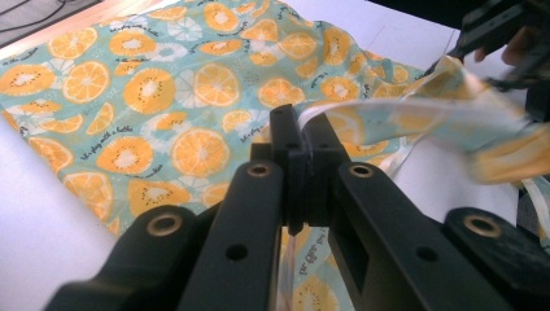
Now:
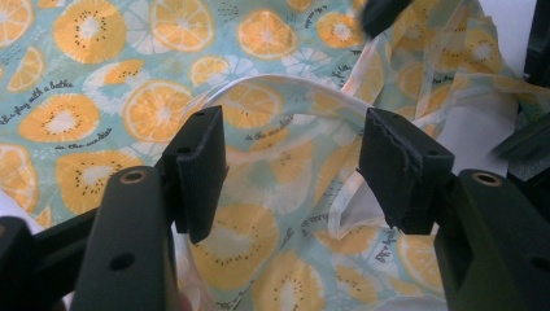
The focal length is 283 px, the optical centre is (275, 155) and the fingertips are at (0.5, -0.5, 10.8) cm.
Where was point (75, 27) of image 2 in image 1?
[139, 88]
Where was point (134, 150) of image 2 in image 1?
[180, 183]
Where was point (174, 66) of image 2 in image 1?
[210, 117]
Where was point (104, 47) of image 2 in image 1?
[158, 102]
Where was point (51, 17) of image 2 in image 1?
[122, 81]
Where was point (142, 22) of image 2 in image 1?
[187, 85]
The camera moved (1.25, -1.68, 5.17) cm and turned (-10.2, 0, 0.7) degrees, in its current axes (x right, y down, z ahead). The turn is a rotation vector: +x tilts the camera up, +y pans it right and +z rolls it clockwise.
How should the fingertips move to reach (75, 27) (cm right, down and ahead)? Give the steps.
In image 1: (139, 88)
Lens distortion: small
With the camera's turn undone = (139, 88) rotated by (10.2, 0, -0.7) degrees = (130, 34)
Parallax in x = 130 − 75 = 55 px
Pixels from centre = 130 − 275 = -145 px
Depth = (focal length × move right − pixels from centre × move ahead) / parallax = (283 × 1.25 − (-145) × 5.17) / 55 = (353.75 − (-749.65)) / 55 = 1103.4 / 55 = 20.1 cm
Right of the camera ≈ -14.4 cm
Down from the camera ≈ -9.2 cm
Offset = (right, down, depth) − fingertips = (-14.4, -9.2, 20.1) − (0.5, -0.5, 10.8) = (-14.9, -8.7, 9.3) cm
Between the fingers? no
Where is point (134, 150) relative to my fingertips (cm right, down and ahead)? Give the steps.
In image 1: (180, 183)
Lens distortion: small
With the camera's turn undone = (180, 183) rotated by (10.2, 0, -0.7) degrees = (180, 134)
Parallax in x = 180 − 134 = 46 px
Pixels from centre = 180 − 275 = -95 px
Depth = (focal length × move right − pixels from centre × move ahead) / parallax = (283 × 1.25 − (-95) × 5.17) / 46 = (353.75 − (-491.15)) / 46 = 844.9 / 46 = 18.4 cm
Right of the camera = (x − centre x) × depth / focal length = (134 − 275) × 18.4 / 283 = -9.2 cm
Down from the camera = (y − centre y) × depth / focal length = (150 − 155) × 18.4 / 283 = -0.3 cm
Offset = (right, down, depth) − fingertips = (-9.2, -0.3, 18.4) − (0.5, -0.5, 10.8) = (-9.7, 0.2, 7.6) cm
Between the fingers? no
